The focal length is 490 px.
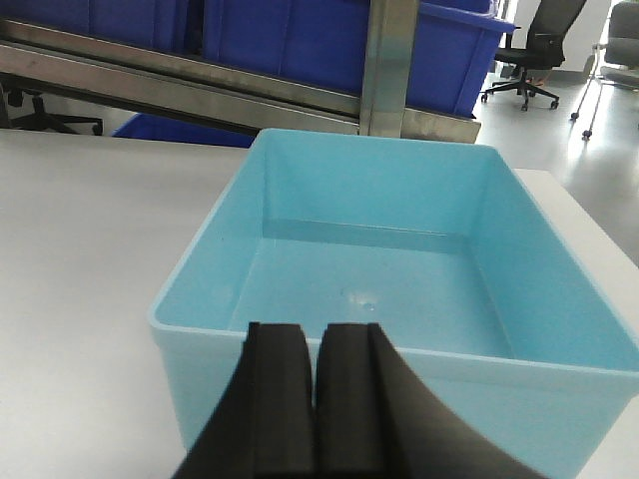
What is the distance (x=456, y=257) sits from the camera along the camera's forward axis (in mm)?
499

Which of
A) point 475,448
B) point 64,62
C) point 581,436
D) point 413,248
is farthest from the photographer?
point 64,62

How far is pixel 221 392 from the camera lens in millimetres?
250

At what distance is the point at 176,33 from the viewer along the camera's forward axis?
780 mm

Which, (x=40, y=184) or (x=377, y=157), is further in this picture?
(x=40, y=184)

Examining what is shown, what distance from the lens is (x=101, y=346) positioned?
0.366 metres

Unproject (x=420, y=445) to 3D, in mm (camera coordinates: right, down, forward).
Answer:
(14, 31, 69)

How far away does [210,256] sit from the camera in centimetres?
32.7

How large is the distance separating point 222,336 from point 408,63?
58.6cm

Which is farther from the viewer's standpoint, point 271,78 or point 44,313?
point 271,78

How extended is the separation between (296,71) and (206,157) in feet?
0.721

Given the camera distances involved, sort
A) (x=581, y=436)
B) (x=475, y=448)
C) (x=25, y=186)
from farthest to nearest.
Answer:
(x=25, y=186)
(x=581, y=436)
(x=475, y=448)

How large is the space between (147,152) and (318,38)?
1.043 ft

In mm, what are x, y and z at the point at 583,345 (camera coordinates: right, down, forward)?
(149, 70, 282)

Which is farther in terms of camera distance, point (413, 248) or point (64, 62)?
point (64, 62)

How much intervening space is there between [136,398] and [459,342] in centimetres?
23.8

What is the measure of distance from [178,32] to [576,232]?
2.103ft

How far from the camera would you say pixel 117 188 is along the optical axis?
59.8cm

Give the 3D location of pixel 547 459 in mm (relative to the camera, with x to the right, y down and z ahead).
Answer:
(116, 120, 253)

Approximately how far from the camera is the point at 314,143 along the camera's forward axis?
1.689 feet

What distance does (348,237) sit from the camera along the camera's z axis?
524 millimetres

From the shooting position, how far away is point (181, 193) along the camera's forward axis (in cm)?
60.1

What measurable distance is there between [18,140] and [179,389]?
605 mm
